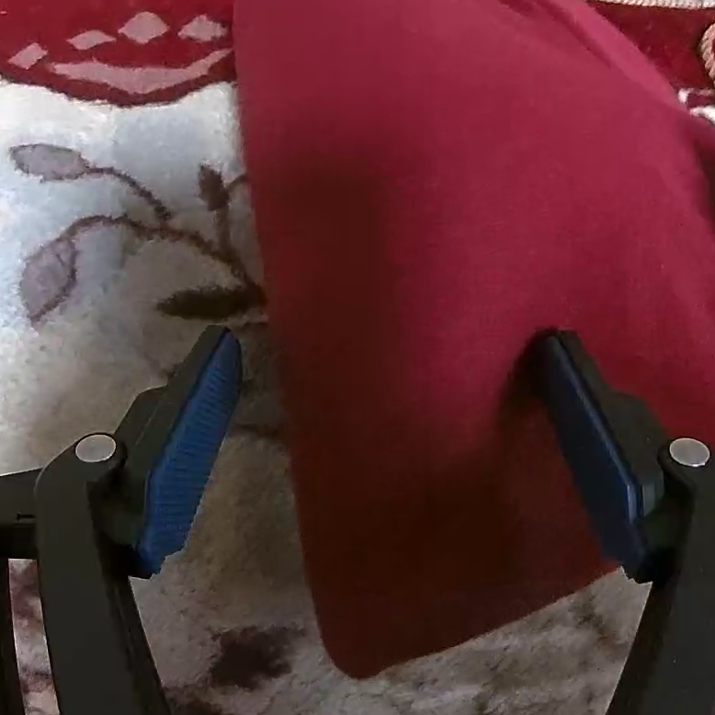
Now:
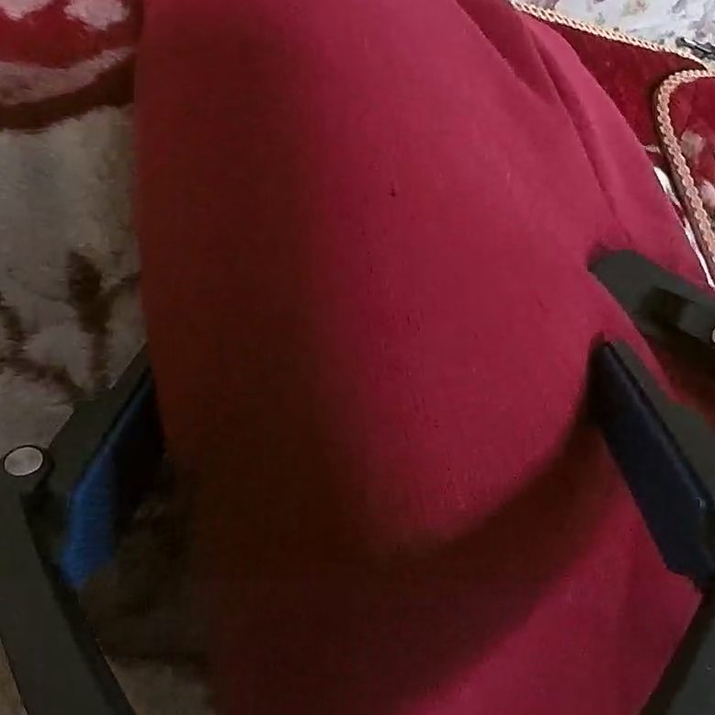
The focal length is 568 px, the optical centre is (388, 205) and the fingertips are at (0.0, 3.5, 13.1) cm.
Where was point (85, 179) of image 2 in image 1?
[208, 124]
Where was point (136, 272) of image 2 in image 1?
[246, 174]
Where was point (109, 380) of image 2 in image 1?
[230, 238]
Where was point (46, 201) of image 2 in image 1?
[180, 140]
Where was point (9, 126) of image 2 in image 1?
[150, 101]
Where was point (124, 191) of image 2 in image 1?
[235, 128]
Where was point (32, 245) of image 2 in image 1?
[172, 164]
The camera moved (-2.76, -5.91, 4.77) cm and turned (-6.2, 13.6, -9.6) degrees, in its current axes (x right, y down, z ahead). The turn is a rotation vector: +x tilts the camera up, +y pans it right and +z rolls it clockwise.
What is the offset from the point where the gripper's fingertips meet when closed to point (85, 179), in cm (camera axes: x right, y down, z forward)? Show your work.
Same point in image 1: (208, 124)
Lens distortion: large, but it has little effect on this depth
Without the rotation = (208, 124) rotated by (6.2, -13.6, 9.6) degrees = (62, 1)
Disparity in y = 1 - 179 = -178 px
Pixels from centre = 1 - 205 = -204 px
Depth = (focal length × move down - pixels from centre × move ahead) / disparity = (568 × (-5.91) - (-204) × 4.77) / (-178) = (-3356.88 - (-973.08)) / (-178) = -2383.8 / (-178) = 13.4 cm
Right of the camera ≈ -8.0 cm
Down from the camera ≈ -0.7 cm
From the fingertips = (right, down, depth) - fingertips = (-8.0, -0.7, 13.4) - (0.0, 3.5, 13.1) = (-8.0, -4.2, 0.3) cm
Between the fingers? no
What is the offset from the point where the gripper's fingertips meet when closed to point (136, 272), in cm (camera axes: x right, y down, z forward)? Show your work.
Same point in image 1: (246, 174)
Lens distortion: large, but it has little effect on this depth
Without the rotation = (246, 174) rotated by (6.2, -13.6, 9.6) degrees = (101, 68)
Disparity in y = 68 - 272 = -204 px
Pixels from centre = 68 - 205 = -137 px
Depth = (focal length × move down - pixels from centre × move ahead) / disparity = (568 × (-5.91) - (-137) × 4.77) / (-204) = (-3356.88 - (-653.49)) / (-204) = -2703.39 / (-204) = 13.3 cm
Right of the camera ≈ -6.4 cm
Down from the camera ≈ 1.7 cm
From the fingertips = (right, down, depth) - fingertips = (-6.4, 1.7, 13.3) - (0.0, 3.5, 13.1) = (-6.4, -1.8, 0.2) cm
Between the fingers? no
